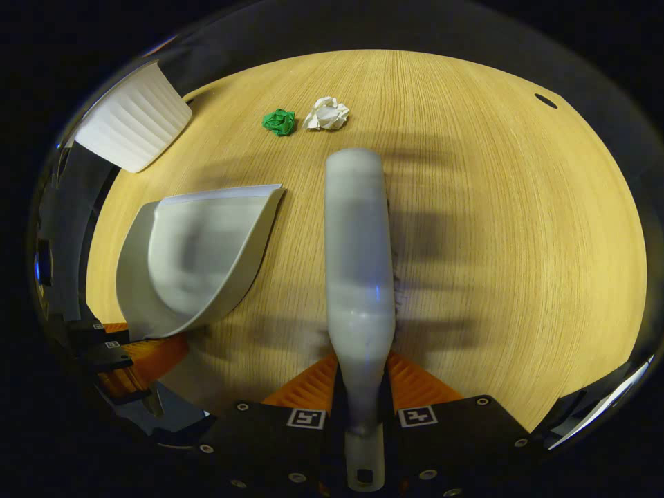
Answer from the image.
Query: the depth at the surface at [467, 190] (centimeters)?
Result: roughly 15.3 centimeters
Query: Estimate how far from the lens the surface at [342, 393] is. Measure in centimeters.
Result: roughly 9.6 centimeters
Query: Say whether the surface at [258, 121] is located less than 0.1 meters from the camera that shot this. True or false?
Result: false
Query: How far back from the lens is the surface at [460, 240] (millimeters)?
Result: roughly 144 millimeters
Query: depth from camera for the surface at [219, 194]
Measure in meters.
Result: roughly 0.203 meters
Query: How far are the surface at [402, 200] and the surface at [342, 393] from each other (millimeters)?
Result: roughly 156 millimeters
